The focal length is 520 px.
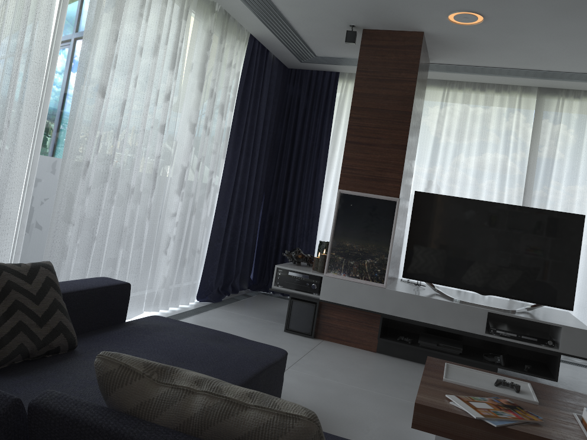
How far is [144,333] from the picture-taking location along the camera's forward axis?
8.32ft

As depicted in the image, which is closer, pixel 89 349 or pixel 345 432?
pixel 89 349

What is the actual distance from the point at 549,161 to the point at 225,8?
3.39 meters

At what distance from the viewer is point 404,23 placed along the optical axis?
3.95 metres

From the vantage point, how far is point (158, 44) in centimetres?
351

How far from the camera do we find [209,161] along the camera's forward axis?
4.58 metres

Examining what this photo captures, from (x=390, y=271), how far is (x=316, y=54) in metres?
2.32

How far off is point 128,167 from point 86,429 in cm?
275

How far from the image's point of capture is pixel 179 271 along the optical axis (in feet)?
14.6

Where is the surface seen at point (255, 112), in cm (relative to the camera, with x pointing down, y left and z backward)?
(-109, 38, -524)

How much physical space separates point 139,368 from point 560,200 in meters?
5.04

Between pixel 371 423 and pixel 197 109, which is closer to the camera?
pixel 371 423

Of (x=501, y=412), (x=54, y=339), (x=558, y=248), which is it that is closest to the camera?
(x=54, y=339)

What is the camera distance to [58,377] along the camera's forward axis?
1821 millimetres

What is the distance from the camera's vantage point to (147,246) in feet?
12.9

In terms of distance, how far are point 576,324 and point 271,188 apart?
3.26 meters

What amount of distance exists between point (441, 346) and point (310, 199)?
2.34 metres

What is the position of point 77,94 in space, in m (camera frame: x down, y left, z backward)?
(-0.72, 1.24, -2.94)

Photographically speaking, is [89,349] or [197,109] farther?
[197,109]

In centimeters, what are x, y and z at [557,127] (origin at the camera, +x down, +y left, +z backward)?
(-90, -258, -505)

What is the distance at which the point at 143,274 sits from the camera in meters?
3.95

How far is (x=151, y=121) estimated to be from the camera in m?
3.66

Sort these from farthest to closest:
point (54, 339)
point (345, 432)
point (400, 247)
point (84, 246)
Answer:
point (400, 247) > point (84, 246) > point (345, 432) > point (54, 339)
